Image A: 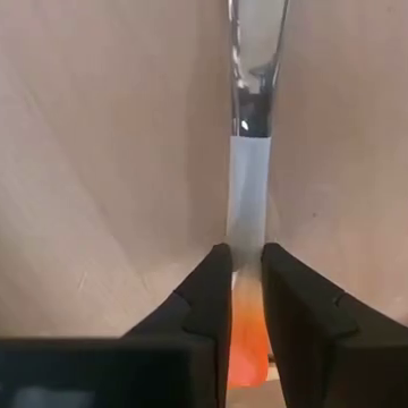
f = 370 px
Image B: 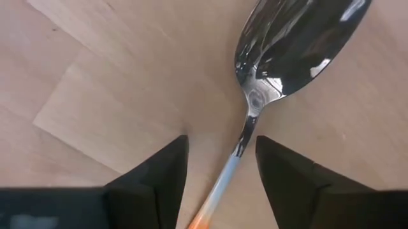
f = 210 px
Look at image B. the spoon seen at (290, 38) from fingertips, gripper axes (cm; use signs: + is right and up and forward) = [2.3, 5.5, -1.2]
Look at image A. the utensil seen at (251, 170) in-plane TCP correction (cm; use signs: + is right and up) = [0.2, 3.1]
